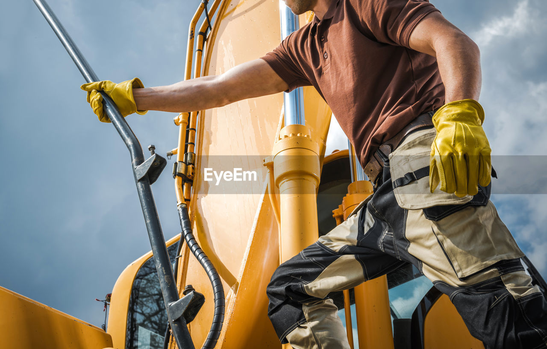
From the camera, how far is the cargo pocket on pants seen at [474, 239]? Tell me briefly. Somewhere near 1.45 m.
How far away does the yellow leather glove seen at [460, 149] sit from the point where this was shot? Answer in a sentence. The yellow leather glove seen at [460, 149] sits about 1.41 m away.
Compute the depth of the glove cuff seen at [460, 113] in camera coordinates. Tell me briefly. Roughly 1.45 m from the viewpoint.
